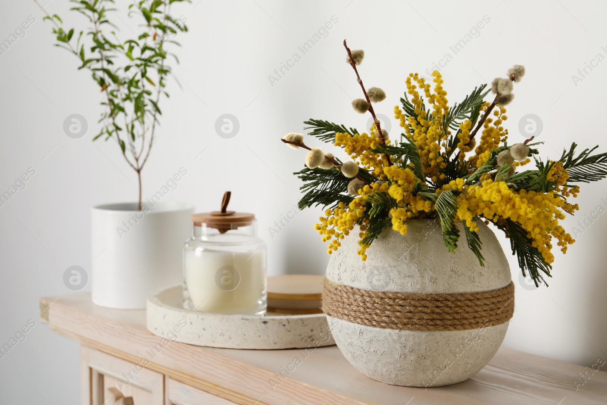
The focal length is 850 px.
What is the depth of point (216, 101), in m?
1.270
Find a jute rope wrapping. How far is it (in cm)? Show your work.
Position in the image: (419, 308)
Edges: (322, 304), (513, 310)
Apparent span = √((513 − 322)² + (310 − 304)²) = 191 px
Real span ≈ 17.7 cm
Depth = focal length × real span / apparent span = 850 × 17.7 / 191 = 78.8 cm
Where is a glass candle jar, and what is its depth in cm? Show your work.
Position in the image: (224, 265)
Edges: (220, 211), (228, 313)
Apparent span = √((228 − 220)² + (313 − 211)²) = 102 px
Real span ≈ 12.2 cm
Depth = focal length × real span / apparent span = 850 × 12.2 / 102 = 101.7 cm
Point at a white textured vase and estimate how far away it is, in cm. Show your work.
Position in the image: (419, 276)
Edges: (396, 383), (439, 225)
Apparent span = √((439 − 396)² + (383 − 225)²) = 164 px
Real span ≈ 15.3 cm
Depth = focal length × real span / apparent span = 850 × 15.3 / 164 = 79.3 cm
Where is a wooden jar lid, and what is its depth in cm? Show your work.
Position in the image: (222, 218)
Edges: (192, 218), (254, 217)
Apparent span = √((254 − 192)² + (218 − 217)²) = 62 px
Real span ≈ 7.5 cm
Depth = focal length × real span / apparent span = 850 × 7.5 / 62 = 102.8 cm
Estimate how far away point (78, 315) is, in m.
1.104
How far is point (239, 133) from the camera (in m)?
1.236
